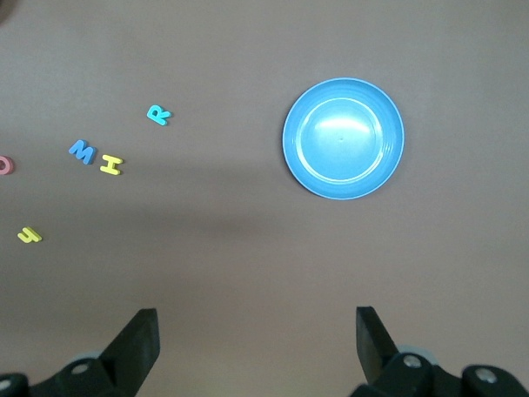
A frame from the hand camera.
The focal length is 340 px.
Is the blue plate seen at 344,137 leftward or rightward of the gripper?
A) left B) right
B
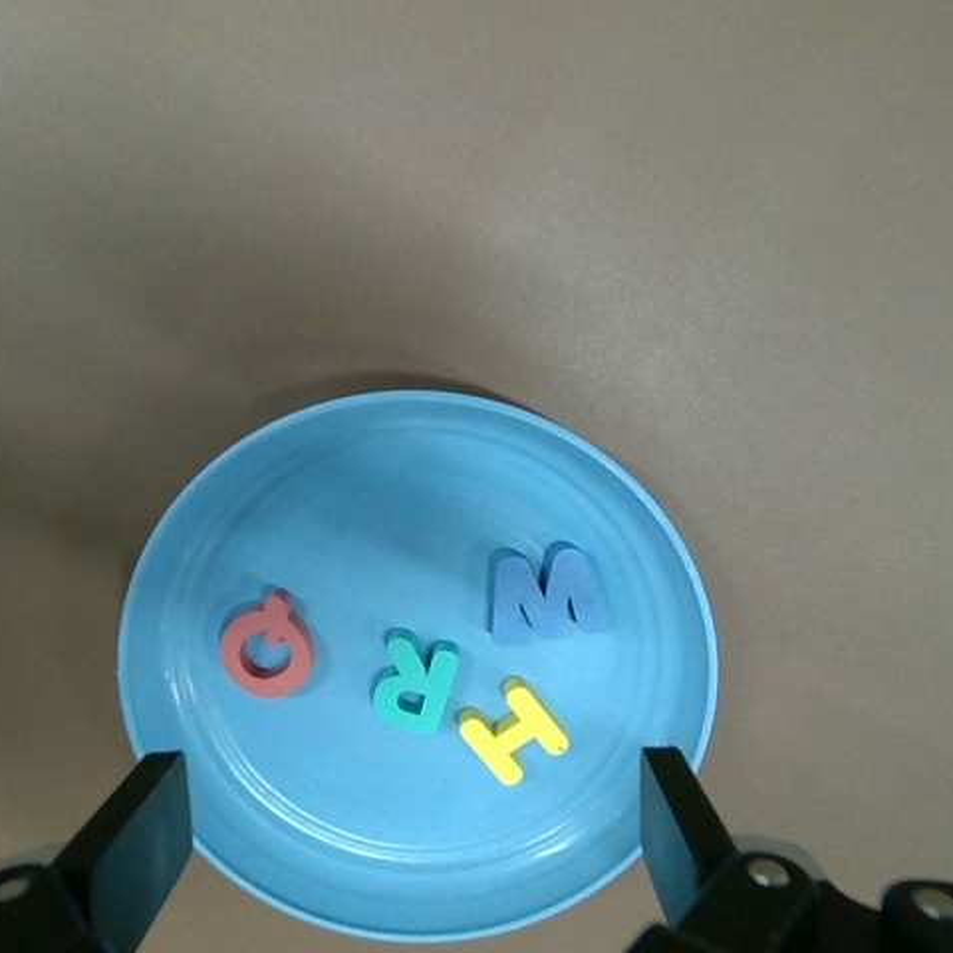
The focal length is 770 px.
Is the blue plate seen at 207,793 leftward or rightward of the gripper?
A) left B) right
A
